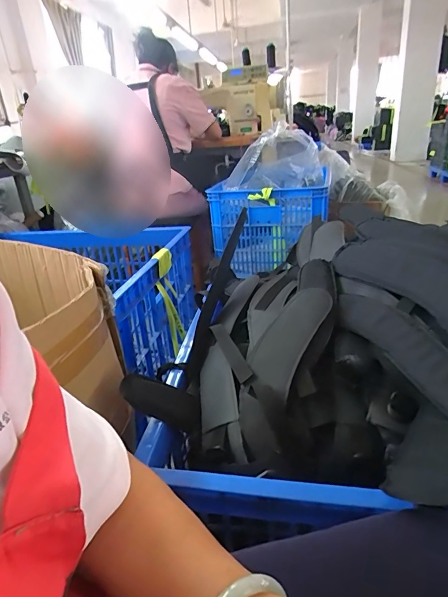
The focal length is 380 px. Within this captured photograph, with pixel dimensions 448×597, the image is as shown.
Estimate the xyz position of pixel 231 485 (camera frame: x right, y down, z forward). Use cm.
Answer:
(0.9, 22.4, 45.6)

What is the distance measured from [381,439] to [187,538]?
12.09 inches

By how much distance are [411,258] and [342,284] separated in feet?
0.389

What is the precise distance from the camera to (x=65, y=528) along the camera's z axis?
7.32 inches

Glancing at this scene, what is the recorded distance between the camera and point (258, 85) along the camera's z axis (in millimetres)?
1761

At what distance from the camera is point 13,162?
147.1cm

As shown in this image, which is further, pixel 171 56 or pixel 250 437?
pixel 171 56

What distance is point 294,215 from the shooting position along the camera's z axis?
4.050ft

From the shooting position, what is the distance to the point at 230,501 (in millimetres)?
472

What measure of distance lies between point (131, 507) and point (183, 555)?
2.17 inches

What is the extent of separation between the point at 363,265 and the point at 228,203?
27.06 inches

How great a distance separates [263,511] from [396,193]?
1.733 m

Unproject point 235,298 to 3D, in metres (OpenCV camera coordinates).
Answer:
(0.026, -0.001, 0.867)

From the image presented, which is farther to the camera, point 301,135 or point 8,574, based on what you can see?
point 301,135

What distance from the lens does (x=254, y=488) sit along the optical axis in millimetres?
450

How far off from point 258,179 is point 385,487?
105.7cm

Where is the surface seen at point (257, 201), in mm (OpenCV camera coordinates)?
(110, -317, 1243)

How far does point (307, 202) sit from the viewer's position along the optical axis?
1.232m

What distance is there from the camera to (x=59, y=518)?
18.4cm

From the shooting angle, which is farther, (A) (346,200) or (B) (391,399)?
(A) (346,200)

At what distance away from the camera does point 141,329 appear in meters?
0.966

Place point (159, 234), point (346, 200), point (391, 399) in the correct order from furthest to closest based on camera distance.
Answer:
1. point (346, 200)
2. point (159, 234)
3. point (391, 399)

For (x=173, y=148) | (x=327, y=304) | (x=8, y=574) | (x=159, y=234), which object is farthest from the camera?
(x=173, y=148)
